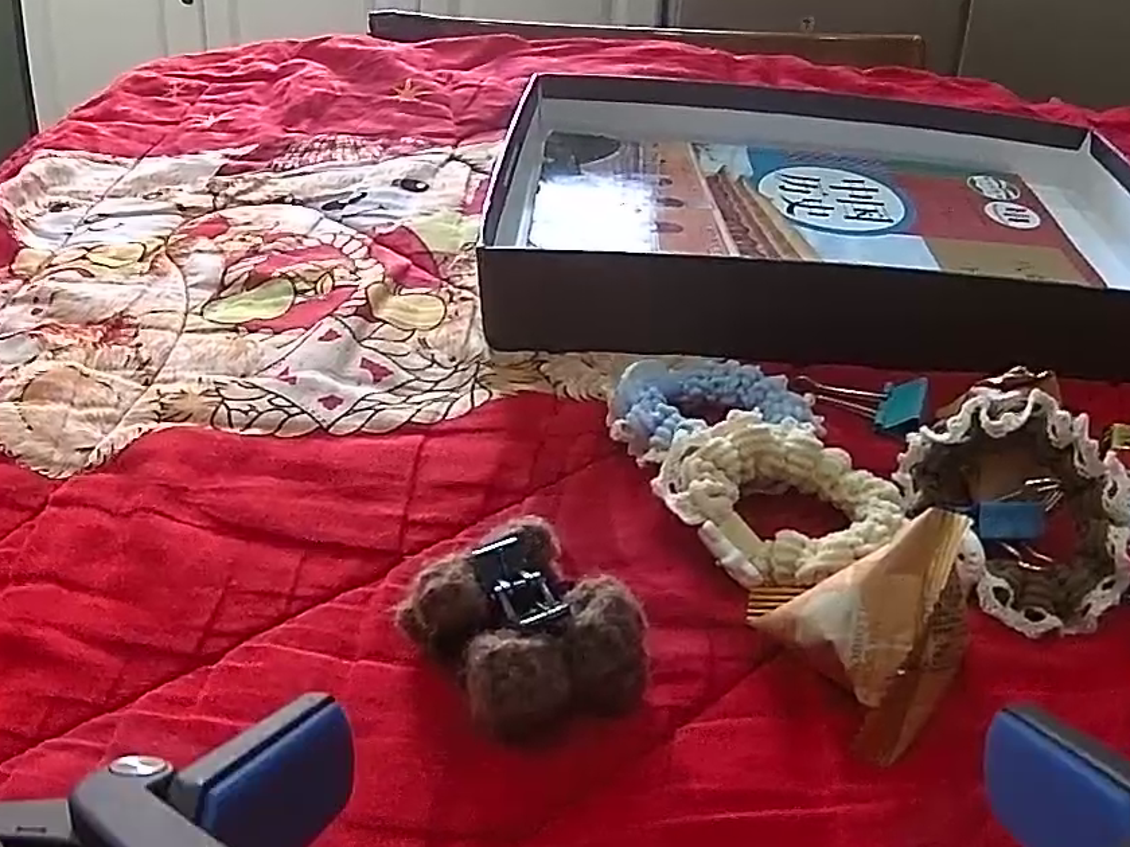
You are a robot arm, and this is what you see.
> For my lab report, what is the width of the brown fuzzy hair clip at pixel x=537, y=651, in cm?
4.2cm
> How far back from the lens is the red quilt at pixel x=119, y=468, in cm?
28.8cm
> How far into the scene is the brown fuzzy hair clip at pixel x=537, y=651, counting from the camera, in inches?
8.5in
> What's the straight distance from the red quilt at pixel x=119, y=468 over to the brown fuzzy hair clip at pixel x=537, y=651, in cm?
17.1cm
